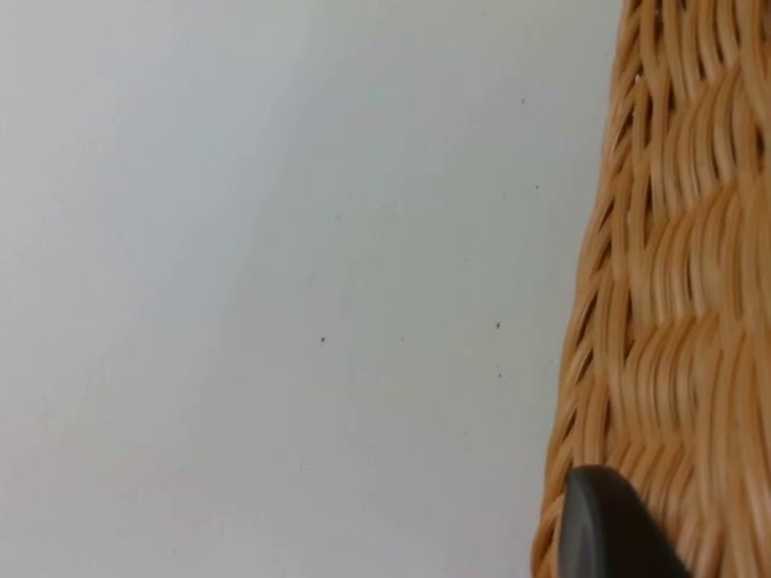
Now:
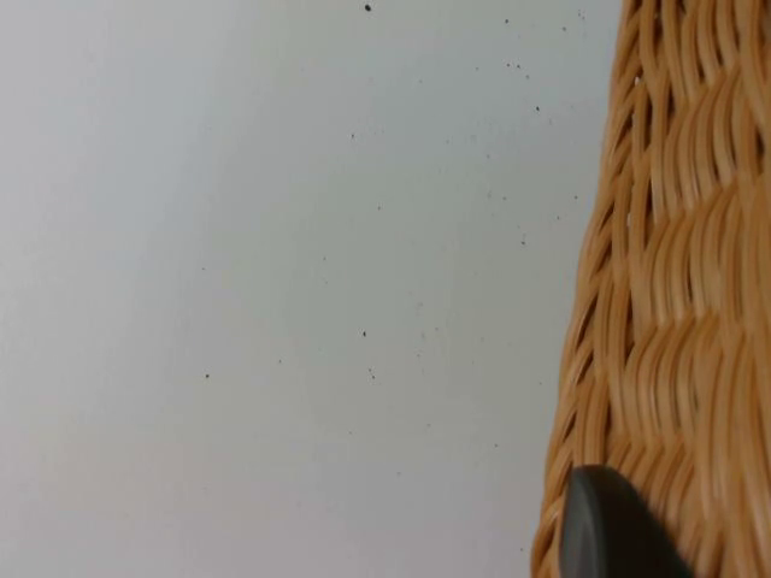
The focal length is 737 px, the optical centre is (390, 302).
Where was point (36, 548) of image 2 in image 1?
[101, 499]
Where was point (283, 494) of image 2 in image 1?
[377, 490]
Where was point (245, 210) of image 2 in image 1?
[386, 164]
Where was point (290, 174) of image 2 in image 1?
[441, 134]
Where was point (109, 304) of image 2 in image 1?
[225, 240]
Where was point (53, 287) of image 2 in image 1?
[169, 209]
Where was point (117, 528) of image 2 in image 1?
[193, 492]
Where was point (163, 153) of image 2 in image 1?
[310, 85]
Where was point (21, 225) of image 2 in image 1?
[146, 134]
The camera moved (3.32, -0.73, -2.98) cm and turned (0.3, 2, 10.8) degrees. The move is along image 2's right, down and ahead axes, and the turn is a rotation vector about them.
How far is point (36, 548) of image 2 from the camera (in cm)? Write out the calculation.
In image 1: (101, 499)
Lens distortion: small
Corrected for the turn = (101, 499) rotated by (-0.3, -2, -10.8) degrees = (114, 560)
Shift in x = 114 − 36 = 78 px
Pixels from centre = 114 − 390 = -276 px
Depth = (focal length × move right − pixels from centre × move ahead) / shift = (737 × 3.32 − (-276) × (-2.98)) / 78 = (2446.84 − 822.48) / 78 = 1624.36 / 78 = 20.8 cm
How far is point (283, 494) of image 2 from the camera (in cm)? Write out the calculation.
In image 1: (377, 490)
Lens distortion: small
Corrected for the turn = (377, 490) rotated by (-0.3, -2, -10.8) degrees = (387, 496)
Shift in x = 387 − 283 = 104 px
Pixels from centre = 387 − 390 = -3 px
Depth = (focal length × move right − pixels from centre × move ahead) / shift = (737 × 3.32 − (-3) × (-2.98)) / 104 = (2446.84 − 8.94) / 104 = 2437.9 / 104 = 23.4 cm
